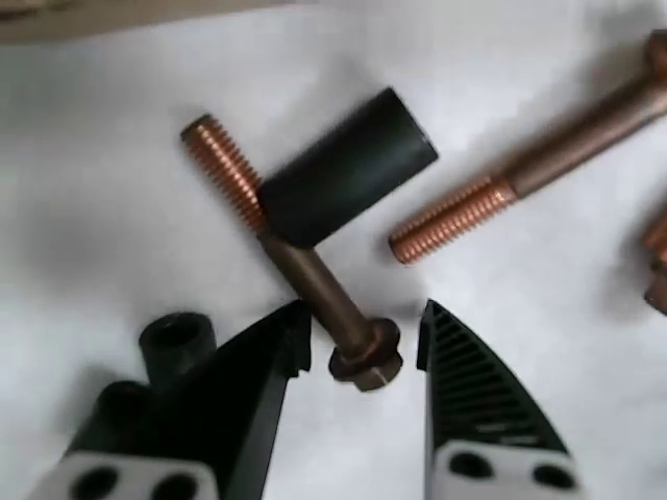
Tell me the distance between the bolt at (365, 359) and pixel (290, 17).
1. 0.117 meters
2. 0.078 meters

2

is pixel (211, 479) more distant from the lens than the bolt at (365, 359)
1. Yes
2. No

2

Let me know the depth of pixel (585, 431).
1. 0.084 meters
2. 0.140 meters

2

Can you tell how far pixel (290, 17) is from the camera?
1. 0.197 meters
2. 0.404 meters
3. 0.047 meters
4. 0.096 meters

4

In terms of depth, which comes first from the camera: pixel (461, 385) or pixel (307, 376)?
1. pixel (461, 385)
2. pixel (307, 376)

1

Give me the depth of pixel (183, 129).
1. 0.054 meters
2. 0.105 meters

2

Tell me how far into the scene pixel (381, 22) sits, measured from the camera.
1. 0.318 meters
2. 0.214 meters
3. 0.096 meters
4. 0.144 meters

3

